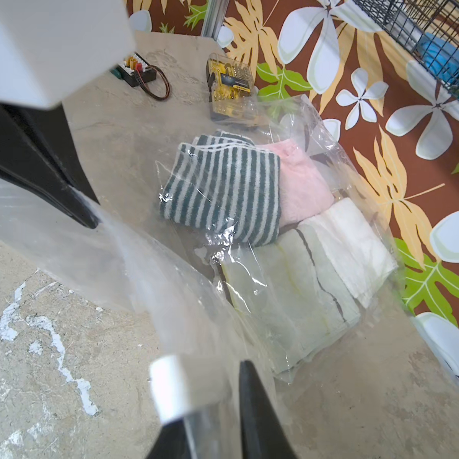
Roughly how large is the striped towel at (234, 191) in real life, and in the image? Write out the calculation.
Physical size ≈ 17.6 cm
Opposite edges: (171, 174), (279, 203)
Size in pixels = √((279 − 171)² + (203 − 174)²) = 112 px
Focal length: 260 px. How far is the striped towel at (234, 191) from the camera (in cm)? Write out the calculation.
Depth = focal length × physical size ÷ size in pixels = 260 × 17.6 ÷ 112 = 40.9 cm
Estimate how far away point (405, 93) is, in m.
0.435
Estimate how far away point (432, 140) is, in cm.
42.3
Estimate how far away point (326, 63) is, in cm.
53.1
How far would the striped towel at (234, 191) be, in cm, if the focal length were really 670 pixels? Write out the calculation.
Depth = focal length × physical size ÷ size in pixels = 670 × 17.6 ÷ 112 = 105.3 cm
